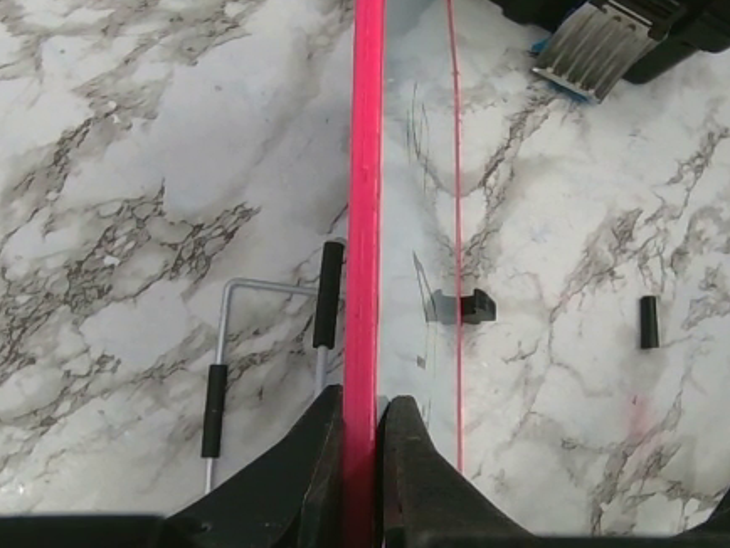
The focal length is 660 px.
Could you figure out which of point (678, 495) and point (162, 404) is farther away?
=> Point (678, 495).
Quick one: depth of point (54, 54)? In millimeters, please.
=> Approximately 397mm.
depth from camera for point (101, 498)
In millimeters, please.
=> Approximately 341mm.
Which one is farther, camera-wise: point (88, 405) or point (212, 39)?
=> Point (212, 39).
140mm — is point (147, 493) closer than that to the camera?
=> No.
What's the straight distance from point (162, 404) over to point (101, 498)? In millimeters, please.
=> Approximately 57mm.
